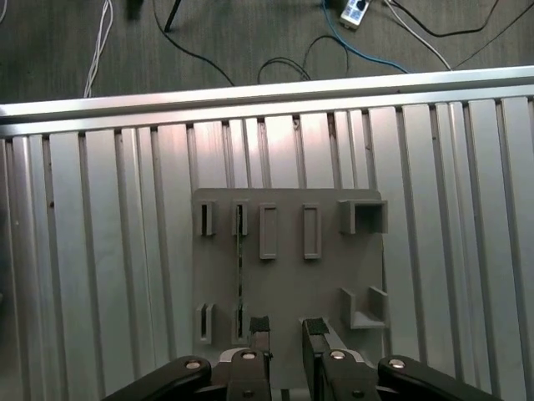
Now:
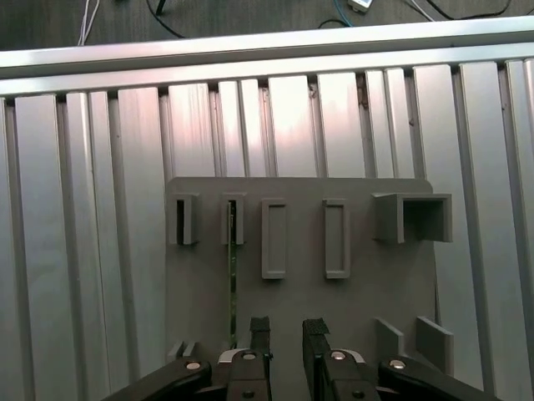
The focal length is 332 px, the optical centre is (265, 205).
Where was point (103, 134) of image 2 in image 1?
[148, 158]
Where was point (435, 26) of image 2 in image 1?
[385, 79]
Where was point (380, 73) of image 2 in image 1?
[344, 112]
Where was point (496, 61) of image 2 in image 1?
[428, 104]
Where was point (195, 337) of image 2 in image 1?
[213, 300]
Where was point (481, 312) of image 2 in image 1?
[416, 284]
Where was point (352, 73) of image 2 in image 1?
[325, 113]
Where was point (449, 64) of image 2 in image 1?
[394, 106]
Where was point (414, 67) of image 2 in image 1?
[369, 108]
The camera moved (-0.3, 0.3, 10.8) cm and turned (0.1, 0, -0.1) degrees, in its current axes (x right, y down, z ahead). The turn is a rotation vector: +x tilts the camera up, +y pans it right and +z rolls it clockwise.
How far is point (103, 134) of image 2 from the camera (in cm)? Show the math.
In image 1: (148, 158)
Lens distortion: small
With the camera's turn undone = (148, 158) rotated by (-0.1, 0, 0.1) degrees = (148, 158)
Disparity in x = 148 - 103 = 45 px
Pixels from centre = 148 - 265 = -117 px
Depth = (focal length · move right - pixels from centre · move ahead) / disparity = (332 · (-0.3) - (-117) · 10.8) / 45 = (-99.6 - (-1263.6)) / 45 = 1164 / 45 = 25.9 cm
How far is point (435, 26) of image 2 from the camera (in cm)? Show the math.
In image 1: (385, 79)
Lens distortion: small
With the camera's turn undone = (385, 79) rotated by (-0.1, 0, 0.1) degrees = (385, 80)
Disparity in y = 80 - 26 = 54 px
Pixels from centre = 80 - 205 = -125 px
Depth = (focal length · move down - pixels from centre · move ahead) / disparity = (332 · 0.3 - (-125) · 10.8) / 54 = (99.6 - (-1350)) / 54 = 1449.6 / 54 = 26.8 cm
